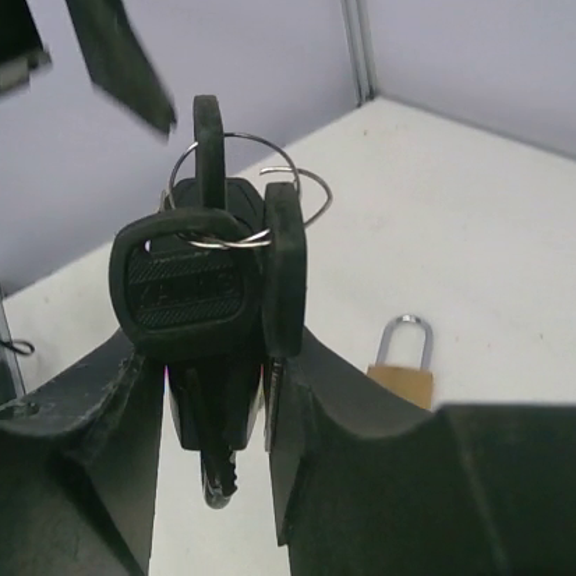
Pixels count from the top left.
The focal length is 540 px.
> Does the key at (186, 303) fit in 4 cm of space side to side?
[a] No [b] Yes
[b] Yes
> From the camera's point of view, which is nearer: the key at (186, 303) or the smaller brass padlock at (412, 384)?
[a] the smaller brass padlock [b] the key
[b] the key
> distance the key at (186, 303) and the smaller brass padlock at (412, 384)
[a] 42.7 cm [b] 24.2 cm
[a] 42.7 cm
